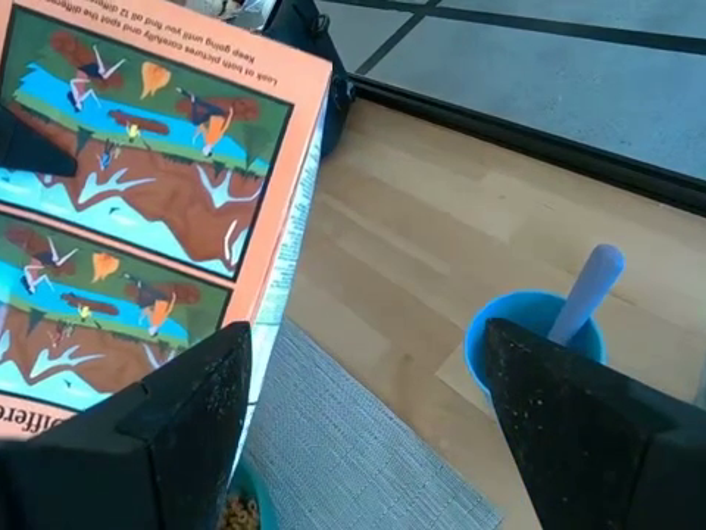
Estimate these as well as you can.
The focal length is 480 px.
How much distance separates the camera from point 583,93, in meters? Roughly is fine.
1.68
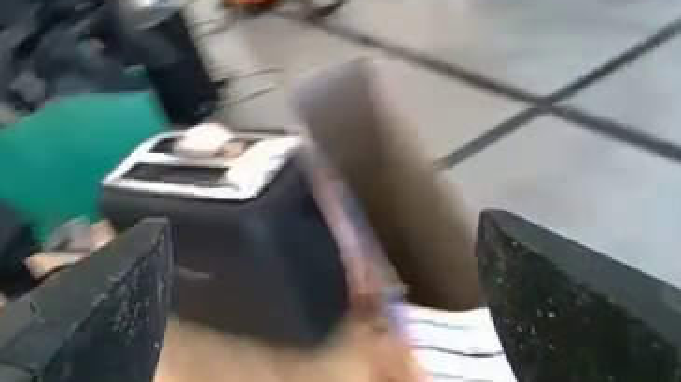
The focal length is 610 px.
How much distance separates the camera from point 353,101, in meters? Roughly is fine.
0.36
